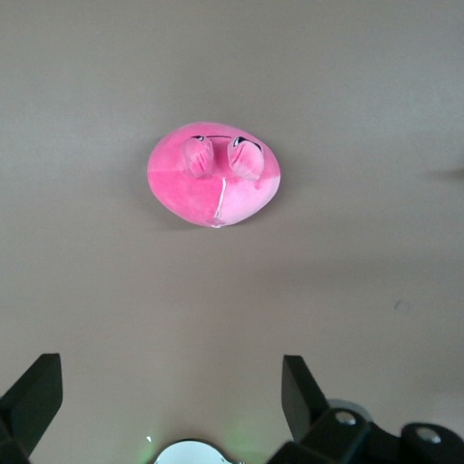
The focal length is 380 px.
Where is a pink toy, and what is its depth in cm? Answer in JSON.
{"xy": [215, 173], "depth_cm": 49.5}
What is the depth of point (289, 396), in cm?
13.9
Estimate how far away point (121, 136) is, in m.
0.62
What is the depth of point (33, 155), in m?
0.63
